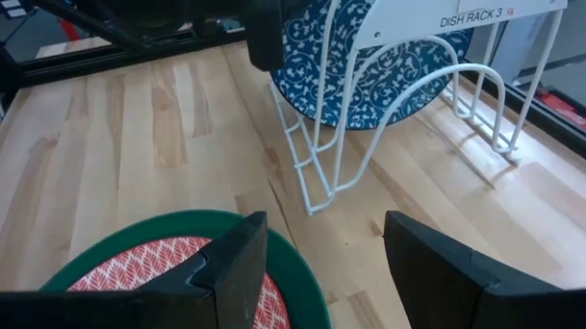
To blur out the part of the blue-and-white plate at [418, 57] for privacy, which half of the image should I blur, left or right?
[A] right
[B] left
A
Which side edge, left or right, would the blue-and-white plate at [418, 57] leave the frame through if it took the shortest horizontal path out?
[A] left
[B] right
B
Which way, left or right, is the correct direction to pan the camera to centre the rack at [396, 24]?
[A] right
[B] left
A
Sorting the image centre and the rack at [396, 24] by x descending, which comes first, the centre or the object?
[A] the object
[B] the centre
A
